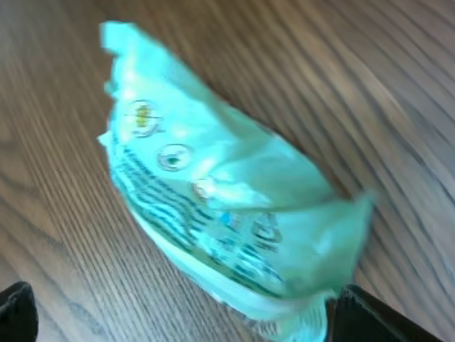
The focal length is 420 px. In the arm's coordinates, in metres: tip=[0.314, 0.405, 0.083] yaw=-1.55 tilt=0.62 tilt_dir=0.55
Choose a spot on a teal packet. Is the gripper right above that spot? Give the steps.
Teal packet: pixel (235, 206)
Going straight down, the gripper lands at: (229, 272)
Gap right in the image ≈ 0.001 m
Gap up in the image ≈ 0.022 m
Image right, in the arm's axes = (cos(yaw), sin(yaw)) = (cos(-1.55), sin(-1.55)) = (0.021, -1.000)
Image up, in the arm's axes = (-sin(yaw), cos(yaw)) = (1.000, 0.021)
Move = gap right · image right + gap up · image up = 0.001 · (0.021, -1.000) + 0.022 · (1.000, 0.021) = (0.022, -0.001) m
Goal = tip + move = (0.314, 0.405) + (0.022, -0.001) = (0.336, 0.404) m
Length of the move = √(0.022² + (-0.001)²) = 0.022 m
Lined up (within 0.02 m)? 0.022 ≥ 0.02, so no
